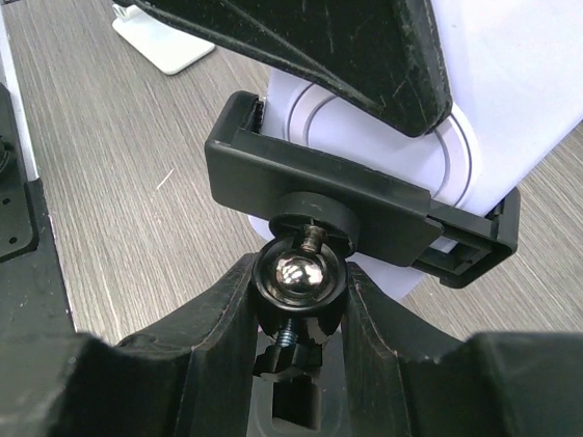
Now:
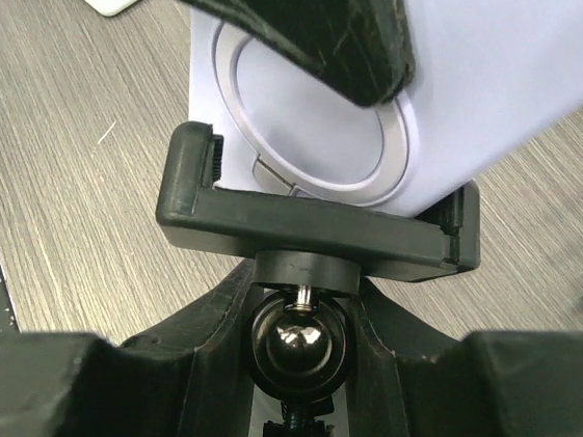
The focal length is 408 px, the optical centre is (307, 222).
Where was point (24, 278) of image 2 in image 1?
[88, 310]
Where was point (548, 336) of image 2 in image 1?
on the gripper
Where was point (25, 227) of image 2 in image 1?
[90, 264]
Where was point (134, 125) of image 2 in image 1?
[189, 172]
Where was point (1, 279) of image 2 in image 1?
[68, 311]
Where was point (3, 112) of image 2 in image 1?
[76, 159]
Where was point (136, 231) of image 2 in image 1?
[189, 271]
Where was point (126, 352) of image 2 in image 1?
on the gripper
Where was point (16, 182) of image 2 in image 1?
[84, 222]
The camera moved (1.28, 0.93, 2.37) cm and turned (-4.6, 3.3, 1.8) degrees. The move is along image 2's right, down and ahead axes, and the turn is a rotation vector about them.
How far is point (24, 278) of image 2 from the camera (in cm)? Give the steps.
Match in image 1: (88, 310)
Lens distortion: small
Without the rotation = (88, 310) rotated by (4.6, -3.3, -1.8) degrees = (63, 286)
Disparity in x = 63 - 24 = 39 px
Pixels from centre = 63 - 307 = -244 px
Depth = (focal length * move right - pixels from centre * move ahead) / disparity = (408 * 1.28 - (-244) * 2.37) / 39 = (522.24 - (-578.28)) / 39 = 1100.52 / 39 = 28.2 cm
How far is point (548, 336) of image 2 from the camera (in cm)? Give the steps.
Match in image 1: it moves with the camera, so can't triangulate
Depth by eye ≈ 3.4 cm
